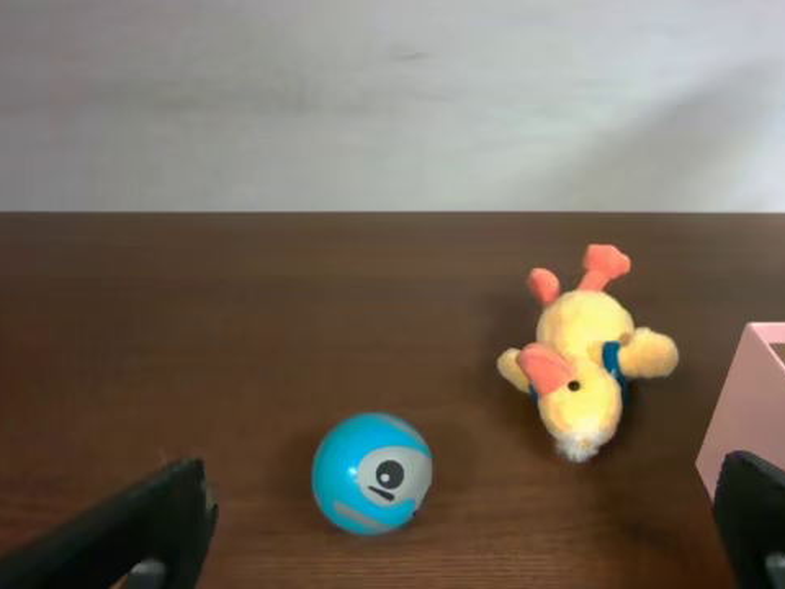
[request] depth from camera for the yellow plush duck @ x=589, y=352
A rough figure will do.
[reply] 33 centimetres
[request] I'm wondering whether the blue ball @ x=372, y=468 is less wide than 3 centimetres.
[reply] No
